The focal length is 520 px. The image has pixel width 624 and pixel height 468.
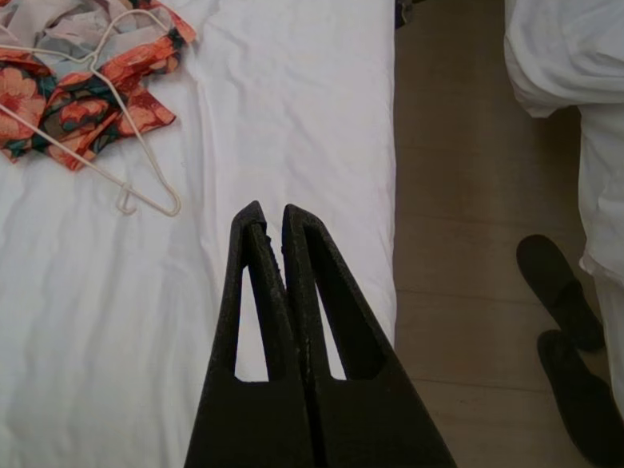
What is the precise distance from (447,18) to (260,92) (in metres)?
1.172

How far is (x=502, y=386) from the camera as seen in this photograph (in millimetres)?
1171

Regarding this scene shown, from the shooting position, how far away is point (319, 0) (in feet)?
2.496

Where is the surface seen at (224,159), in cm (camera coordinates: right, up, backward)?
(-10.6, 9.0, -61.7)

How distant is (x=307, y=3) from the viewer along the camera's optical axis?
75.2cm

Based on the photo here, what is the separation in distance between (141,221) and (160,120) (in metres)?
0.133

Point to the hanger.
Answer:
(126, 168)

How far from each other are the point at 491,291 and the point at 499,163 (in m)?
0.362

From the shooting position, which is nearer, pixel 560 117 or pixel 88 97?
pixel 88 97

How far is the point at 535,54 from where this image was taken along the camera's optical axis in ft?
3.578

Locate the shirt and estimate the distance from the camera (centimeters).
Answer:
(30, 72), 58.2 centimeters

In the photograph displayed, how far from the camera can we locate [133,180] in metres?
0.590

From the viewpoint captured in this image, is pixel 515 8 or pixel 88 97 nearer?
pixel 88 97

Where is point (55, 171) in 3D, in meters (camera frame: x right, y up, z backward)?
(-0.306, 0.075, -0.582)

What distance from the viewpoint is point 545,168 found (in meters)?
1.432

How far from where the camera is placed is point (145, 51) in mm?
625

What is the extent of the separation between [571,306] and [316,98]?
0.843 meters

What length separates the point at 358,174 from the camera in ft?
2.083

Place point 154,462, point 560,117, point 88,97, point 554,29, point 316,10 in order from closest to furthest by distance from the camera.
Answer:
point 154,462 → point 88,97 → point 316,10 → point 554,29 → point 560,117
